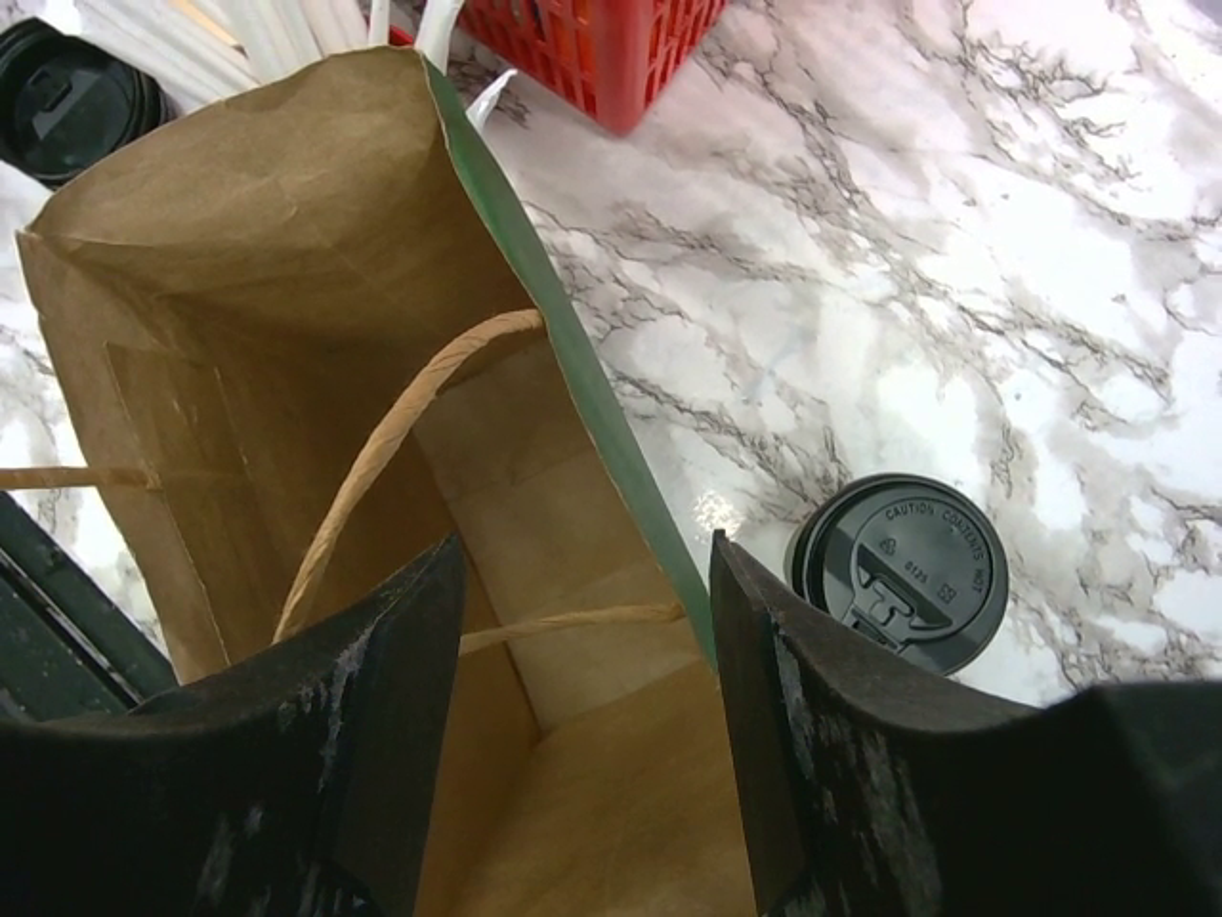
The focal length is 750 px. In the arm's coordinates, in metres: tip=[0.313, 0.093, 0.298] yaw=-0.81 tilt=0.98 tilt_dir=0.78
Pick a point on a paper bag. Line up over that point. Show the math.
Paper bag: pixel (252, 276)
Spot straight below the gripper: (619, 552)
Error right in the picture ≈ -0.102 m
Error up in the picture ≈ 0.082 m
Picture right, in the arm's axes = (cos(yaw), sin(yaw)) = (cos(-0.81), sin(-0.81)) = (0.689, -0.724)
Picture up, in the arm's axes = (-sin(yaw), cos(yaw)) = (0.724, 0.689)
Move = error right × picture right + error up × picture up = -0.102 × (0.689, -0.724) + 0.082 × (0.724, 0.689) = (-0.011, 0.130) m
Goal = tip + move = (0.313, 0.093) + (-0.011, 0.130) = (0.302, 0.223) m
Length of the move = √((-0.011)² + 0.130²) = 0.130 m
Already lined up (within 0.02 m)? 0.130 ≥ 0.02, so no
